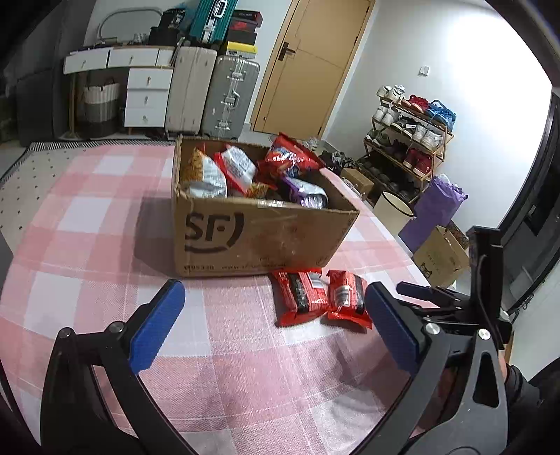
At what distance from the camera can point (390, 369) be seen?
20.4 centimetres

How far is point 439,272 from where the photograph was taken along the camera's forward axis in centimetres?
116.5

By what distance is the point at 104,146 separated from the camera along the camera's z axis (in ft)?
1.345

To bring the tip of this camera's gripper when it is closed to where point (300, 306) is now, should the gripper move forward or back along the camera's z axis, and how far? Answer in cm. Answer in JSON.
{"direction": "forward", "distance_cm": 9.3}

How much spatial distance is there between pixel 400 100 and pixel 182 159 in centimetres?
201.1

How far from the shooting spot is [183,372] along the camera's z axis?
0.153 m

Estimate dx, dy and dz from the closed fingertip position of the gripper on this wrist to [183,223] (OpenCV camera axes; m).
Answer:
(-0.079, -0.033, 0.049)

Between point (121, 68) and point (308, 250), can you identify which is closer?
point (308, 250)

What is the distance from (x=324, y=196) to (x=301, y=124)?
2.787 m

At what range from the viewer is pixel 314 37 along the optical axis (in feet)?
6.256

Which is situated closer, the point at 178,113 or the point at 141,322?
the point at 141,322

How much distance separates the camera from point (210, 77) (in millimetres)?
1422

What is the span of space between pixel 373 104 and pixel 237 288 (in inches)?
108.73

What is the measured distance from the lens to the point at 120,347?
5.2 cm

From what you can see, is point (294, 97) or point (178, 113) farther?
point (294, 97)

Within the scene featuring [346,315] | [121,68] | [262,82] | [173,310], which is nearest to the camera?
[173,310]

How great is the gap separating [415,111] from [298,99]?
154.6 centimetres

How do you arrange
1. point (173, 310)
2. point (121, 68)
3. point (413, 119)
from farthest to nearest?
point (413, 119) > point (121, 68) > point (173, 310)

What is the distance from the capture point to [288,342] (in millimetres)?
213

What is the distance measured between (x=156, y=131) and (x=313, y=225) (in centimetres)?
190.9

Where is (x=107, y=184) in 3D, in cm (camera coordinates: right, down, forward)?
(-30.9, -6.7, 31.1)

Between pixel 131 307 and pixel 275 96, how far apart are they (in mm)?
2705

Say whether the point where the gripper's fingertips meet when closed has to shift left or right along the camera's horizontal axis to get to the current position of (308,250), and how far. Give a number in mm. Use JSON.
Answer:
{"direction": "right", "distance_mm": 43}

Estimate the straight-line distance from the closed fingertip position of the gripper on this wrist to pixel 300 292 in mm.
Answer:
121

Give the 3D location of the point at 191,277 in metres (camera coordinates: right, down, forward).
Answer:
(-0.098, 0.068, 0.240)

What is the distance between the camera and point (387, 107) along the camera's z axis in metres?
1.641

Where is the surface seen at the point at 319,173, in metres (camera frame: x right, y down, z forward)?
(0.069, -0.072, 0.319)
